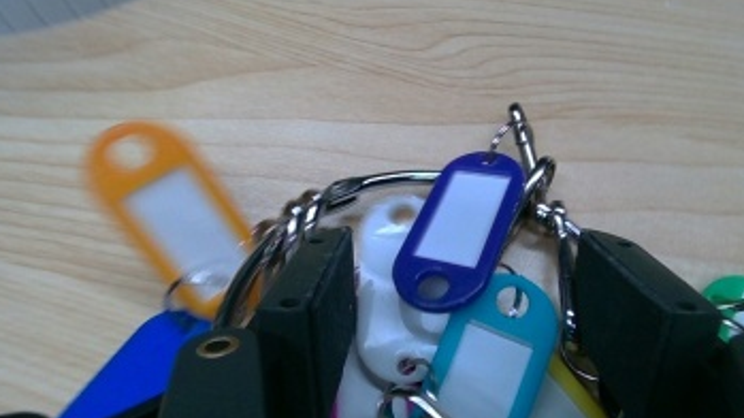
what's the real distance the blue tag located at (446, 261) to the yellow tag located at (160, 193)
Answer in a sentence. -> The straight-line distance between the blue tag located at (446, 261) and the yellow tag located at (160, 193) is 8.3 centimeters.
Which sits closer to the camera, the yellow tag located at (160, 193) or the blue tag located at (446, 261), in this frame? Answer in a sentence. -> Between the yellow tag located at (160, 193) and the blue tag located at (446, 261), the one that comes first in depth is the blue tag.
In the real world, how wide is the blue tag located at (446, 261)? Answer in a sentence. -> In reality, the blue tag located at (446, 261) is 2.1 centimeters wide.
